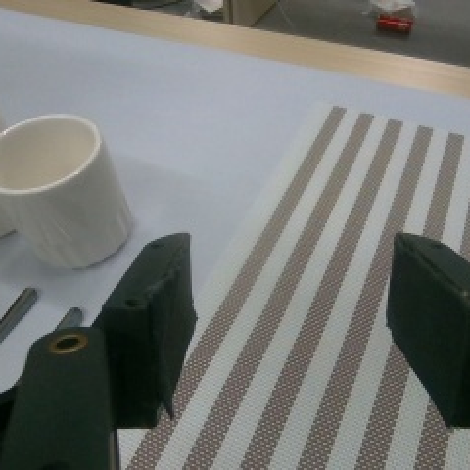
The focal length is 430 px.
Width across the small white cup @ (46, 167), please.
Something like 2.4 in.
